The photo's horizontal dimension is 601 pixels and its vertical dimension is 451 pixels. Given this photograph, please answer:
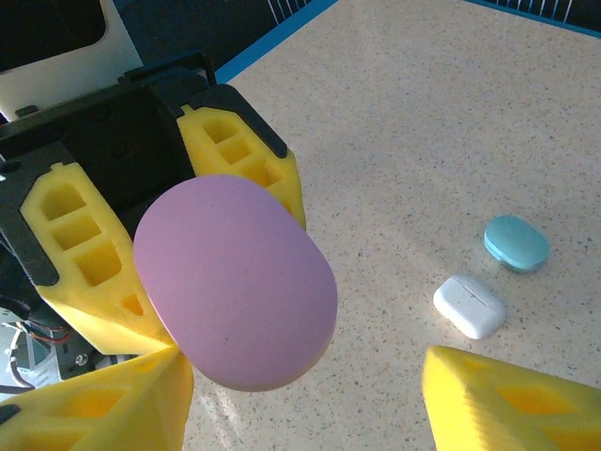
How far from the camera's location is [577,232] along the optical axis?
355 millimetres

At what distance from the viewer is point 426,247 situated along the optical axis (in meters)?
0.397

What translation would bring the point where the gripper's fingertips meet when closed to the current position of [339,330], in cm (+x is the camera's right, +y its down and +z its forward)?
(3.8, 7.0, 28.7)

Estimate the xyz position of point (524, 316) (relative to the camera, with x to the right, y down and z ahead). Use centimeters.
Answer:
(20.3, 7.9, 33.3)

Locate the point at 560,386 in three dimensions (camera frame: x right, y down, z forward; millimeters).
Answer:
(48, 29, 68)

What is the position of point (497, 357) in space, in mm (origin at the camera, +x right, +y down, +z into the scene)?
(173, 114, 323)

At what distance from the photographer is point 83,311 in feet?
0.292

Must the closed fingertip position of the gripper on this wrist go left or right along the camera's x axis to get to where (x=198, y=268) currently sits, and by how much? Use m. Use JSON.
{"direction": "left", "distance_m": 0.025}

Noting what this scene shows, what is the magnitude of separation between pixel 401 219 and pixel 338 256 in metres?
0.085

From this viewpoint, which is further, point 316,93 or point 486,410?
point 316,93

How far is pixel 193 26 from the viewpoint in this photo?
0.672 meters

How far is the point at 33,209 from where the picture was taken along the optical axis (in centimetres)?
9.9

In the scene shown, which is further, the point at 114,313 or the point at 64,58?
the point at 64,58

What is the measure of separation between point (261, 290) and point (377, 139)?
451 millimetres

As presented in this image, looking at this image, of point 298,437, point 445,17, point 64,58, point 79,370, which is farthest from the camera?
point 445,17

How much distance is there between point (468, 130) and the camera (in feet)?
1.505

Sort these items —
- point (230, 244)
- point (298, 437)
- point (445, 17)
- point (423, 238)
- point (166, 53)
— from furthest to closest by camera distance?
point (166, 53), point (445, 17), point (423, 238), point (298, 437), point (230, 244)

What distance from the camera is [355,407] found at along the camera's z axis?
13.32 inches

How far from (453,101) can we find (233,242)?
1.606 feet

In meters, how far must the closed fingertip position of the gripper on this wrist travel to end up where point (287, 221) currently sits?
0.037

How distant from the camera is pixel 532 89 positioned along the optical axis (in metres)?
0.459

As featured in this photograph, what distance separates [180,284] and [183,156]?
0.227 ft

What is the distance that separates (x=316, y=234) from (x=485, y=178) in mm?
204

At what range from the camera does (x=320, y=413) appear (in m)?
0.345

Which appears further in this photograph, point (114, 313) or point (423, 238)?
point (423, 238)

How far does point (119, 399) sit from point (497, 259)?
0.378 m

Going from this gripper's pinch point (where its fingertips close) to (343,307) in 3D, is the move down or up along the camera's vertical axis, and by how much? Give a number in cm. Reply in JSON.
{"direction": "down", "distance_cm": 4.9}
